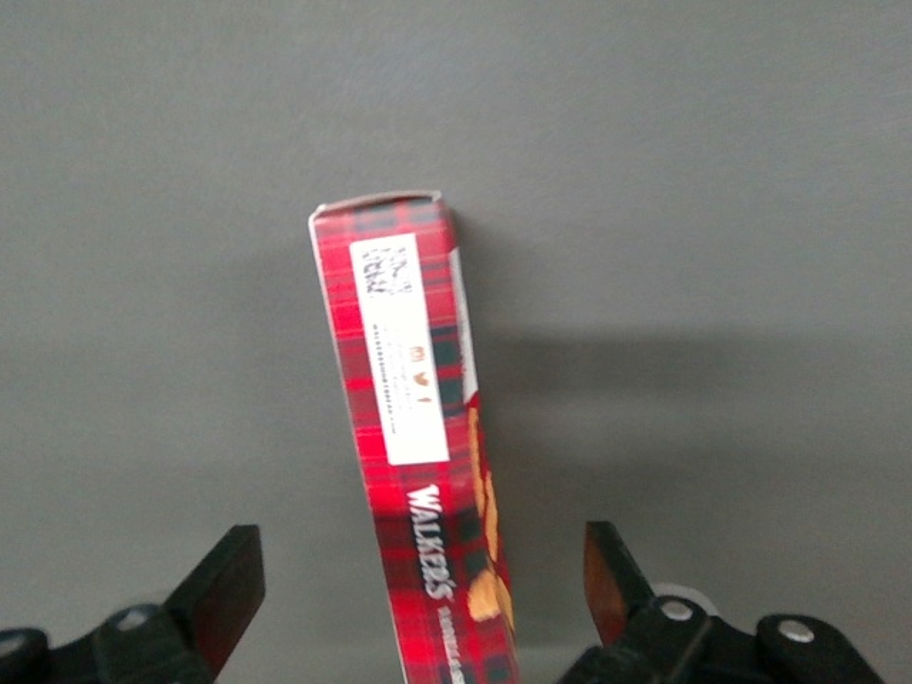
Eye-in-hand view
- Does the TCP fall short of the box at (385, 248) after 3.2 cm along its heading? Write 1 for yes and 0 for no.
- 0
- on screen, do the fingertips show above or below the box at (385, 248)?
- below
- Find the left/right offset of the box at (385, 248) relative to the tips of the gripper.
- 1 cm left
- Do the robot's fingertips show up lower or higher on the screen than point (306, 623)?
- higher
